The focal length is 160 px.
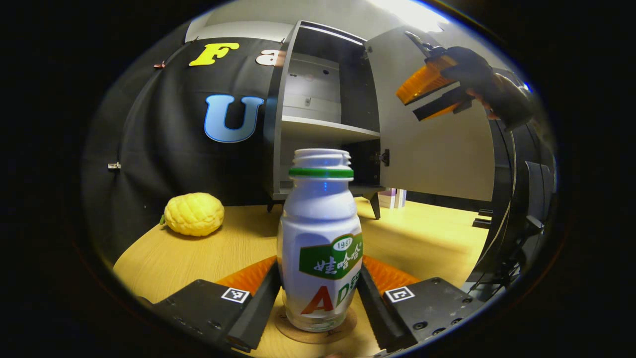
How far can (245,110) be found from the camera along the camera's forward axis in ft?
2.22

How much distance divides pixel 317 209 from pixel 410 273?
294mm

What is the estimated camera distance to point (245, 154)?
70.4 cm

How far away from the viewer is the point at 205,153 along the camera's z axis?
0.61m

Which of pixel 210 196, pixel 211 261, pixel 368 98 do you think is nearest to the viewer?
pixel 211 261

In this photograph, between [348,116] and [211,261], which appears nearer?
[211,261]

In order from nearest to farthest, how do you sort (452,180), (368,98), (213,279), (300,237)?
(300,237) < (213,279) < (452,180) < (368,98)

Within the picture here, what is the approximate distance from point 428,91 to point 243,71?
0.94m

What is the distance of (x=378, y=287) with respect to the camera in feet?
0.24

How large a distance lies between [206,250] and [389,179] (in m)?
0.56

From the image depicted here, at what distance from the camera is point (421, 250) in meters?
0.29

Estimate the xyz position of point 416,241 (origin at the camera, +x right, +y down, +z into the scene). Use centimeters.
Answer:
(27.6, 18.8, 34.2)

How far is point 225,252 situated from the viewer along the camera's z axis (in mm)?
289

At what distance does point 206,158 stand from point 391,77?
33.74 inches

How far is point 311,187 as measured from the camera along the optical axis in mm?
84

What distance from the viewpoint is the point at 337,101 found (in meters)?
0.72

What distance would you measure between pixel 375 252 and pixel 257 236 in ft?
1.02

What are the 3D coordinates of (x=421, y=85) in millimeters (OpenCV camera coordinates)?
(166, -171, 163)

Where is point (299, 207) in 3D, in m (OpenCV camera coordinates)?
(-0.009, 0.016, 0.085)

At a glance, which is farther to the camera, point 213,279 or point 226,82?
point 226,82

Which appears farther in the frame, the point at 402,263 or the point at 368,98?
the point at 368,98

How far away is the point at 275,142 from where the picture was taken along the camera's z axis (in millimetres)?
338
